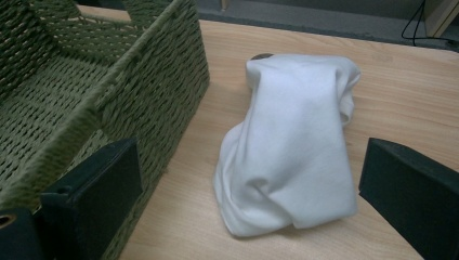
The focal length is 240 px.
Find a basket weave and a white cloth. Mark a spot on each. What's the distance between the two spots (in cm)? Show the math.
Basket weave: pixel (70, 76), depth ≈ 33.2 cm
White cloth: pixel (284, 185), depth ≈ 17.8 cm
Difference across the image ≈ 29.2 cm
Depth difference = 33.2 - 17.8 = 15.4 cm
Total distance = √(difference across the image² + depth difference²) = √(29.2² + 15.4²) = 33.0 cm
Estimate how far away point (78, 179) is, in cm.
6.1
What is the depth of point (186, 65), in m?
0.240
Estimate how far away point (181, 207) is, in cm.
22.2
